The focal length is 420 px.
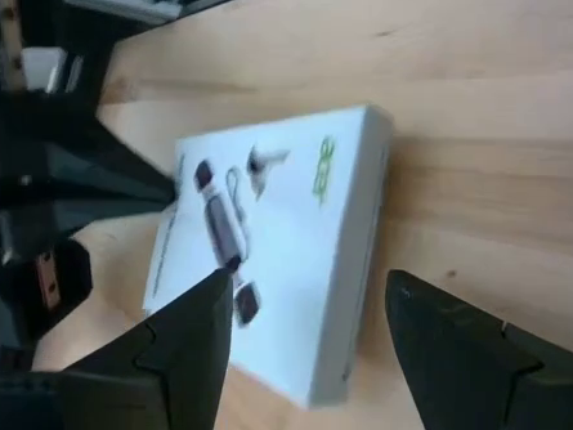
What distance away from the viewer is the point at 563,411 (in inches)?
2.02

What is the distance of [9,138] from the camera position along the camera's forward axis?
0.146m

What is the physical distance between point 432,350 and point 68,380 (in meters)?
0.068

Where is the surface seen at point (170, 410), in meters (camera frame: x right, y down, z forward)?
(-0.017, 0.028, 0.060)

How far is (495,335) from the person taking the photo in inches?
2.79

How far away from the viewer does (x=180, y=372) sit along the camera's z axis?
0.208 ft

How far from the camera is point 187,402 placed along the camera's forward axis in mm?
67

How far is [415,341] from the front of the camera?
0.293ft

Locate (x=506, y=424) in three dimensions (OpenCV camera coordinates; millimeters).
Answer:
(32, 31, 62)

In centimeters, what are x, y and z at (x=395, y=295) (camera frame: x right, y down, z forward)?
(2.6, 1.9, 9.9)

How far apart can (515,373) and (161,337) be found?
0.054 metres

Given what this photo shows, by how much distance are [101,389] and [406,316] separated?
6.9 centimetres

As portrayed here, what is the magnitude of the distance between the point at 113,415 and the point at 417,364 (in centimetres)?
6.5

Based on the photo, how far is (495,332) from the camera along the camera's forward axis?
7.2 cm

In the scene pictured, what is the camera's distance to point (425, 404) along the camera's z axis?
0.086 metres

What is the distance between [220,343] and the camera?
3.50 inches
